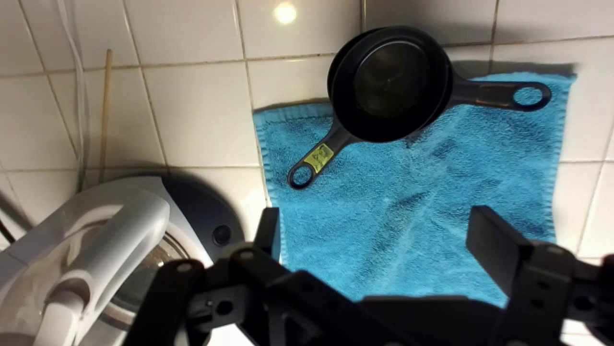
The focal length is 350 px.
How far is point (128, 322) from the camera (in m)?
0.406
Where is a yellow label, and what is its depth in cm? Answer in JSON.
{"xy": [320, 155], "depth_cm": 32.2}
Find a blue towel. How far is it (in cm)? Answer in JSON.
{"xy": [374, 222], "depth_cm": 39.0}
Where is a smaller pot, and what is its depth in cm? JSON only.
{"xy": [395, 83], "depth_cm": 31.2}
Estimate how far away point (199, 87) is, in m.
0.362
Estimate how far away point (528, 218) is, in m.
0.357
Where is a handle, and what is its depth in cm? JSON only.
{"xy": [487, 94], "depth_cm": 28.7}
